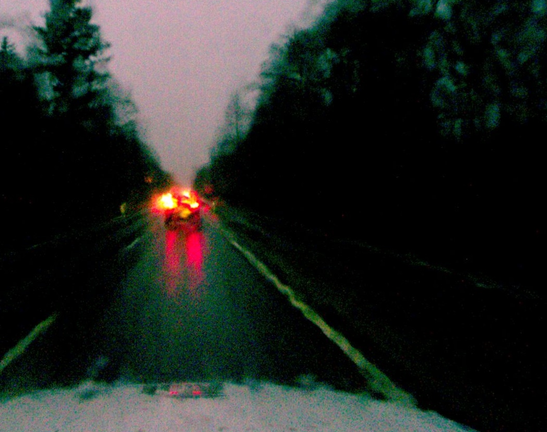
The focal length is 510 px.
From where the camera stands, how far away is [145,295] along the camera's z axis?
293 inches

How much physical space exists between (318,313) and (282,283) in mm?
1945

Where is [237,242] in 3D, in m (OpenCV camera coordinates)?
(-1.25, 0.85, 16.44)

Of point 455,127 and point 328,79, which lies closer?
point 455,127

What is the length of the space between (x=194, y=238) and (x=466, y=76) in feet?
42.8

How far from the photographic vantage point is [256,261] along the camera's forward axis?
37.8ft

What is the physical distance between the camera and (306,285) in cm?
898

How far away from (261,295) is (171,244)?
15.9 m

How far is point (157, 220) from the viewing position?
75.3 feet

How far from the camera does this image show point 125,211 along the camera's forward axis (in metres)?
47.8

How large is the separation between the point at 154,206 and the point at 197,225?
221cm

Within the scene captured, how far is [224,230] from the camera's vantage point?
2153cm

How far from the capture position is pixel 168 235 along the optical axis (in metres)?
23.1

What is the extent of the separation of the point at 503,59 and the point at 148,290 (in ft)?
39.8

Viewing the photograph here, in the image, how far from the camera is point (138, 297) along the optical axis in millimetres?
7382

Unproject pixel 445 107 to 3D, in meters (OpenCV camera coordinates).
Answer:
(6.02, -3.88, 19.71)

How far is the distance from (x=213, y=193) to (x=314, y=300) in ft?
139

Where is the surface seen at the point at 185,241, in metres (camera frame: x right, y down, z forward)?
(-4.17, 1.22, 23.23)

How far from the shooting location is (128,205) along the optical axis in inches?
1880
